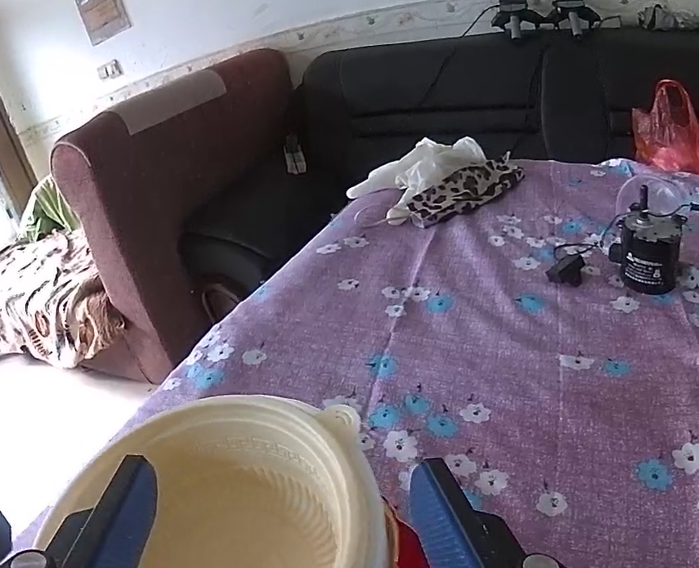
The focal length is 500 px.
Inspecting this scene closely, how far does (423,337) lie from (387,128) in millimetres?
1269

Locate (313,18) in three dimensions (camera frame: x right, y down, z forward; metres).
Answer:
(-0.105, -1.011, 1.715)

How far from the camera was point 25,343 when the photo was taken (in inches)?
72.16

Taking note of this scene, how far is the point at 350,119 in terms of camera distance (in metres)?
1.60

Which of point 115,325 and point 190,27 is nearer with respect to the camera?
point 115,325

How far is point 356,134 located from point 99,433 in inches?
52.22

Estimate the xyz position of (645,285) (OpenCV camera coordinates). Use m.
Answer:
(0.264, -0.005, 0.390)

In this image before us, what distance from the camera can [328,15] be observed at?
1.69m

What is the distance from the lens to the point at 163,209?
1363 millimetres

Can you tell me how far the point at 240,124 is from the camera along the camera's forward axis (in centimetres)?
159.7

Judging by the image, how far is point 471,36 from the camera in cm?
145.4

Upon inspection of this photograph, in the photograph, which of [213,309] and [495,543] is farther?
[213,309]

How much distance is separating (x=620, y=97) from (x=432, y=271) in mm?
1107

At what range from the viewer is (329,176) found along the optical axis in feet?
5.42

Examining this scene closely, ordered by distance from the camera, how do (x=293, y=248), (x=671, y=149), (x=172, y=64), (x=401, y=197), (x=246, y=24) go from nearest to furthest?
(x=401, y=197) < (x=671, y=149) < (x=293, y=248) < (x=246, y=24) < (x=172, y=64)

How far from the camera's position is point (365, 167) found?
160.3 cm

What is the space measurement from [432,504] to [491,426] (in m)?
0.23

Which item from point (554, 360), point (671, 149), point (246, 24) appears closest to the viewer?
point (554, 360)

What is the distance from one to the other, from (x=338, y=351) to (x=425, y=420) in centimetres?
10.4

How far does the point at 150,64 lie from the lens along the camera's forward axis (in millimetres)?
2103

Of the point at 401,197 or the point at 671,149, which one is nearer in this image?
the point at 401,197

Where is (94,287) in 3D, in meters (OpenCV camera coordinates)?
(-0.840, -0.002, 1.514)

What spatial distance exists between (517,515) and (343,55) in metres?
1.67
